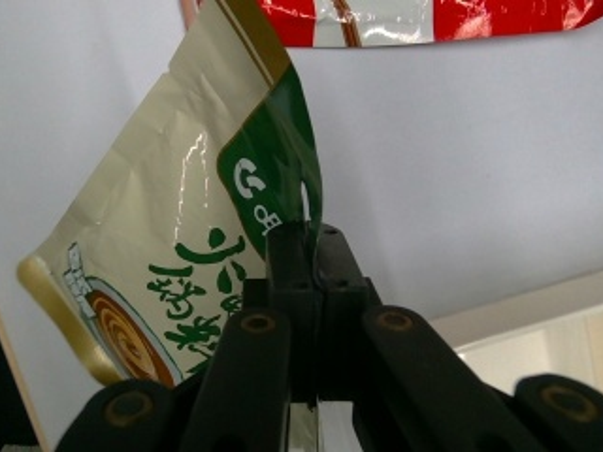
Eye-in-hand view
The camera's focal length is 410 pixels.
In this image, the depth of pixel (432,266) is roughly 22 centimetres.
Seen from the camera, of pixel (93,432) and pixel (505,104) the further one is pixel (505,104).
The range from the camera to pixel (411,74) is 21 centimetres.
The photo places pixel (406,219) at a depth of 21 centimetres.
The distance between the lens and pixel (592,142) is 22 centimetres.
